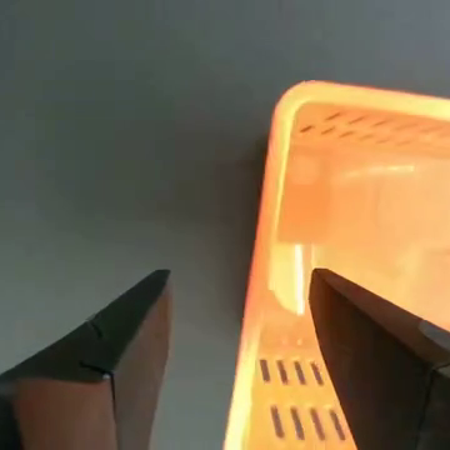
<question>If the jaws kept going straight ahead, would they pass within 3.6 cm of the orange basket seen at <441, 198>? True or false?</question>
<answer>false</answer>
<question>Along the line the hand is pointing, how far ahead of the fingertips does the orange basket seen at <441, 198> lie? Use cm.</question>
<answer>around 6.0 cm</answer>
